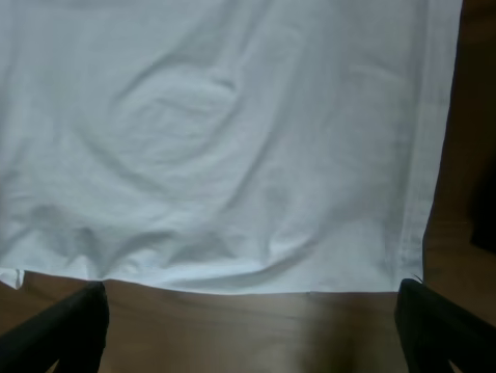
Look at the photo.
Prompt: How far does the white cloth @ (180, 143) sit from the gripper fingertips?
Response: 21.6 cm

